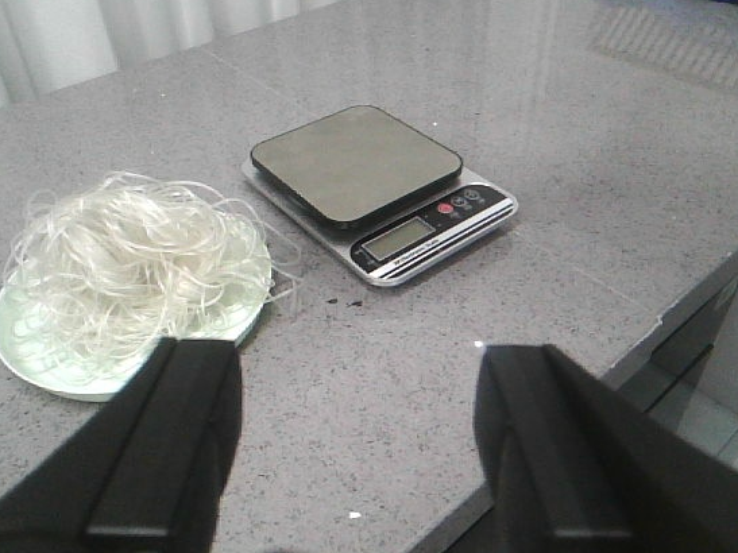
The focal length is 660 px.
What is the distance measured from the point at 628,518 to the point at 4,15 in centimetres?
81.1

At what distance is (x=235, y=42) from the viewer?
2.699 feet

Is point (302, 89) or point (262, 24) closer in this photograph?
point (302, 89)

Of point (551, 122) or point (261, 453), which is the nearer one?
point (261, 453)

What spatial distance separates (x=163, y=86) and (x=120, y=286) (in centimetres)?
40.5

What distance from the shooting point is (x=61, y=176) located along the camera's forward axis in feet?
1.971

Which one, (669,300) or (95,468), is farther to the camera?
(669,300)

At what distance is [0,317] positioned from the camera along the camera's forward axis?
0.437 m

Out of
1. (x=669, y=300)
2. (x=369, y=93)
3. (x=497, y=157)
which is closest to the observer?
(x=669, y=300)

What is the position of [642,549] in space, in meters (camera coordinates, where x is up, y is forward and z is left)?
(-0.031, 0.078, -0.031)

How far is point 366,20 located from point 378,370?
0.596 meters

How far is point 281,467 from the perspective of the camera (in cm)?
37.2

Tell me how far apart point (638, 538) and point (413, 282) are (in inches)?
15.74

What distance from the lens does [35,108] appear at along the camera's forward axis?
70.0cm

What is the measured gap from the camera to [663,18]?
835 mm

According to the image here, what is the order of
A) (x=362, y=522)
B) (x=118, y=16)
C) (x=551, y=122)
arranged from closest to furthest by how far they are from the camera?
(x=362, y=522) → (x=551, y=122) → (x=118, y=16)

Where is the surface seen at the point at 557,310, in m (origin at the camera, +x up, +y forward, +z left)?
(-0.023, 0.454, -0.128)

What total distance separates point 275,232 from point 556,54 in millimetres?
441

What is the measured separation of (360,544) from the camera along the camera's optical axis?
34.0cm

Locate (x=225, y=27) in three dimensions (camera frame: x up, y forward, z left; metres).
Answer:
(0.325, 0.847, 0.187)

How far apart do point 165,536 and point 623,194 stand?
54.0 cm

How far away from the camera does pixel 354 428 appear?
0.389 m

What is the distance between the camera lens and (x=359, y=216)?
481 millimetres
